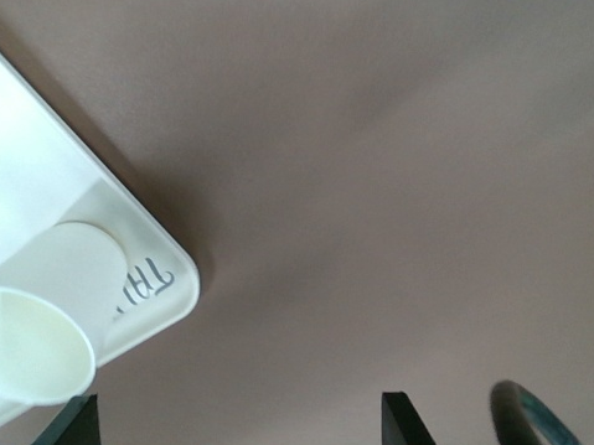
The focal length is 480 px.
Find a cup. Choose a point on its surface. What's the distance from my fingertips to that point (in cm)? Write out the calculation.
Where the fingertips would meet: at (240, 400), depth ~ 16.4 cm
Cup: at (14, 345), depth ~ 26.5 cm
Forward = object depth - fingertip depth = 26.5 - 16.4 = 10.1 cm
Right of the fingertips ~ -13.3 cm
Down from the fingertips ~ 0.6 cm
Distance = sqrt(forward**2 + right**2 + down**2) = sqrt(10.1**2 + (-13.3)**2 + 0.6**2) = 16.7 cm
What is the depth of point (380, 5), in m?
0.225
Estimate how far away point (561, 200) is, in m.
0.266
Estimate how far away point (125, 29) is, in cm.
23.9
